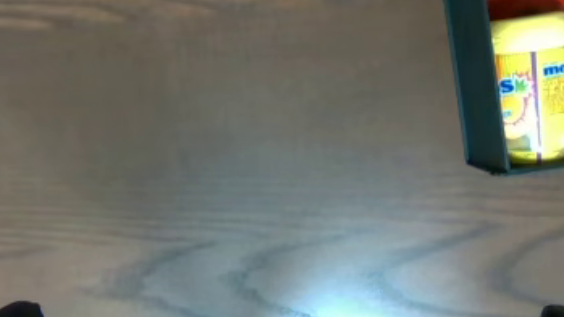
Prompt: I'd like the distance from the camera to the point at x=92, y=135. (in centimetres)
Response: The camera is 42.6 cm from the point at x=92, y=135.

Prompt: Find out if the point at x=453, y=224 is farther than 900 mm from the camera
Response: nope

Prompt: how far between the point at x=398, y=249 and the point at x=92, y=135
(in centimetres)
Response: Estimated: 26.2 cm.

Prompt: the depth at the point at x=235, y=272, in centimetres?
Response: 42.7 cm.

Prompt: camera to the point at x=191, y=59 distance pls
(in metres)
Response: That's 0.415 m.

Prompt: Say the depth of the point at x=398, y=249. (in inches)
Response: Roughly 16.4 in.

